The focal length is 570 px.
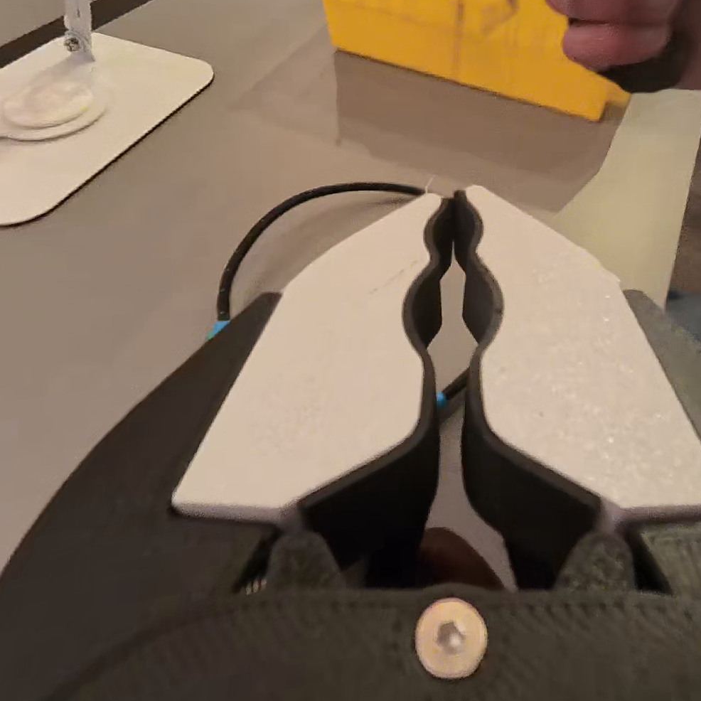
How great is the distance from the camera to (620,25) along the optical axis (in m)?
0.194

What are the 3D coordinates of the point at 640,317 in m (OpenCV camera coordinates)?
(0.045, -0.005, 0.082)

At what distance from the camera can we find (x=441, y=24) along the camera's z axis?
1.423 feet

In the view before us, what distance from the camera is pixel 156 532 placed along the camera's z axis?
70 mm

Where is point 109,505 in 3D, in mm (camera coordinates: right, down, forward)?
(-25, 15, 74)

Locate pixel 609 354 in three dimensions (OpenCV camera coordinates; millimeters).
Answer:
(38, 0, 78)

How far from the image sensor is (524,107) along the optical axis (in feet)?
1.496

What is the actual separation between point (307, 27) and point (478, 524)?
0.499 meters

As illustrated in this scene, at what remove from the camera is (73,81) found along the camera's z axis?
0.496 metres

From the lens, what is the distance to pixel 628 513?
62 mm

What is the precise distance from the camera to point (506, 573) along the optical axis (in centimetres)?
27.4

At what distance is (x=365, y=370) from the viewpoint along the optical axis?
0.272 ft

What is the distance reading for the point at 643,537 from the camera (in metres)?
0.060
